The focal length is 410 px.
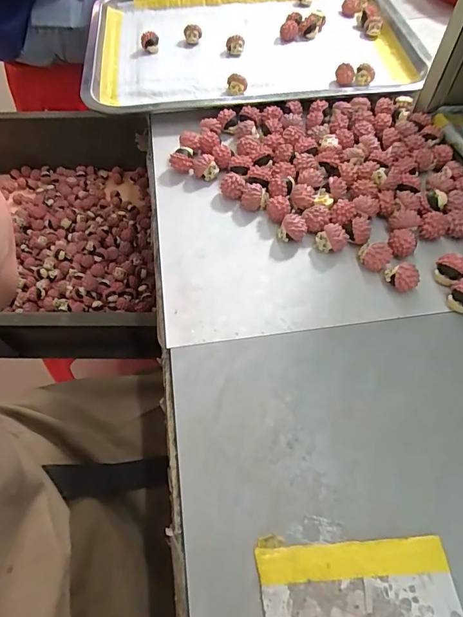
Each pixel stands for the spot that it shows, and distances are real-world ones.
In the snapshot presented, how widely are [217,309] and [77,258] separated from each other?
41.5 cm

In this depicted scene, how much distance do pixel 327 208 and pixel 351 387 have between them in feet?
0.44

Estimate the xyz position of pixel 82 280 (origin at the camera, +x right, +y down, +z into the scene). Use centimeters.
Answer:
(-21.8, -4.3, 59.9)

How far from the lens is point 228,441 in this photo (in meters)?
0.24

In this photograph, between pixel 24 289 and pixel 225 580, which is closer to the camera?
pixel 225 580

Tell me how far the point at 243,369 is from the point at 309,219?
125 mm

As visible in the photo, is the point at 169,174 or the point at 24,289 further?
the point at 24,289

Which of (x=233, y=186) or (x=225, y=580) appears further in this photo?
(x=233, y=186)

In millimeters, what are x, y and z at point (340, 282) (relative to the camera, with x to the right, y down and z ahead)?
(77, -19, 295)

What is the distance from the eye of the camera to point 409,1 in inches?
21.08

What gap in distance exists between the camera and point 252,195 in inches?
12.54

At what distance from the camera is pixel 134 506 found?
1.186ft

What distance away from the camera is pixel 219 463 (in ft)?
0.77

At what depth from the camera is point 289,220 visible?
0.993ft

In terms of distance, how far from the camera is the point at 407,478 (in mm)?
228

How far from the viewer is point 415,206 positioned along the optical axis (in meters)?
0.31

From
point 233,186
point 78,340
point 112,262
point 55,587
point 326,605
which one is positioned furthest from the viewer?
point 112,262

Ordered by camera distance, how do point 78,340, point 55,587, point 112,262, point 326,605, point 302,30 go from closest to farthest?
point 326,605 → point 55,587 → point 302,30 → point 78,340 → point 112,262

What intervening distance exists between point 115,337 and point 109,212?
0.935 feet

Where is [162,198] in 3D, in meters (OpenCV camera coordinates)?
(-0.058, -0.093, 0.339)

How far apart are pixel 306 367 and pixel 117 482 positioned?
212 mm

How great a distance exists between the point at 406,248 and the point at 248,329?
0.13m

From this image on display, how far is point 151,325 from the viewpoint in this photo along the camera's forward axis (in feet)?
1.59
